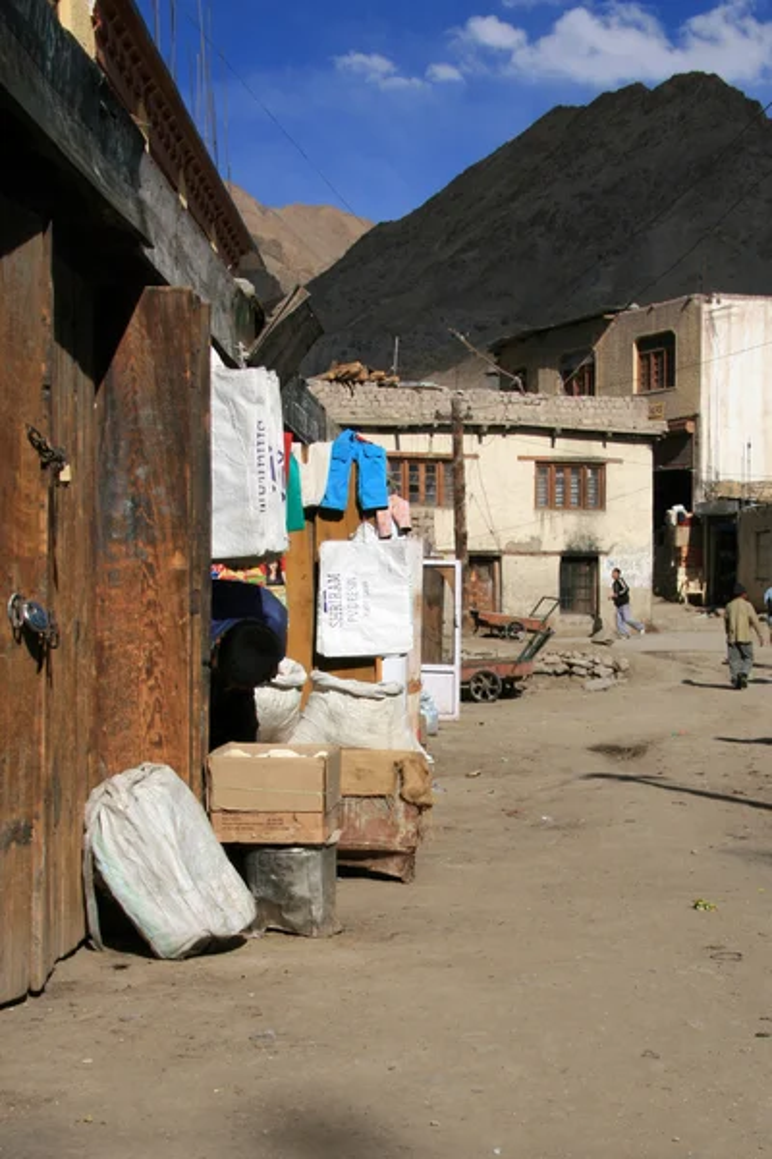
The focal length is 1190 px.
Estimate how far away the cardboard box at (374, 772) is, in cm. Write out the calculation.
Edges: (340, 754), (408, 754)
Physical size ≈ 33.7 cm
Apparent size = 408 - 340 = 68 px
Depth = focal length · physical size / apparent size = 1190 · 33.7 / 68 = 589.8 cm
